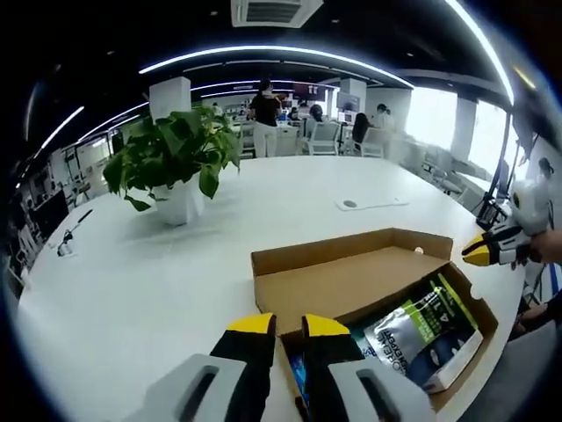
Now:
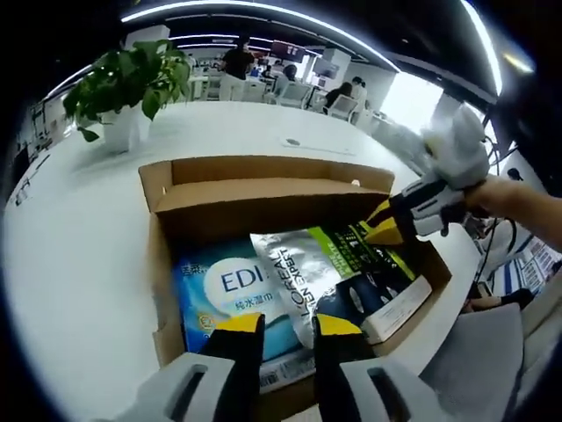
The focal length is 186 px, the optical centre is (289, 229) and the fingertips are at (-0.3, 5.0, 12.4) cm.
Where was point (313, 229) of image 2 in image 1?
[406, 305]
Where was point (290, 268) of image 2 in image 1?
[391, 345]
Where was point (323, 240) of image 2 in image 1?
[414, 314]
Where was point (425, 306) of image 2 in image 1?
[478, 353]
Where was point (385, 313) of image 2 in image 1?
[449, 368]
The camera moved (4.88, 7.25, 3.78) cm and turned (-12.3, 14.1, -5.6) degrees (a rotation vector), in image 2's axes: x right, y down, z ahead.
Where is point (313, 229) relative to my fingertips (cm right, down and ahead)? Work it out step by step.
Match in image 1: (406, 305)
Lens distortion: too large to triangulate
Depth by eye ≈ 20.3 cm
Right of the camera = (x − centre x) × depth / focal length = (313 − 289) × 20.3 / 186 = 2.6 cm
Down from the camera = (y − centre y) × depth / focal length = (229 − 229) × 20.3 / 186 = 0.0 cm
From the fingertips = (right, down, depth) − fingertips = (2.6, 0.0, 20.3) − (-0.3, 5.0, 12.4) = (2.9, -5.0, 7.9) cm
Between the fingers? no
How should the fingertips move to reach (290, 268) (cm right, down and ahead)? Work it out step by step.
Match in image 1: (391, 345)
Lens distortion: too large to triangulate
Depth by eye ≈ 16.8 cm
Right of the camera = (x − centre x) × depth / focal length = (290 − 289) × 16.8 / 186 = 0.1 cm
Down from the camera = (y − centre y) × depth / focal length = (268 − 229) × 16.8 / 186 = 3.5 cm
From the fingertips = (right, down, depth) − fingertips = (0.1, 3.5, 16.8) − (-0.3, 5.0, 12.4) = (0.4, -1.5, 4.4) cm
Between the fingers? no
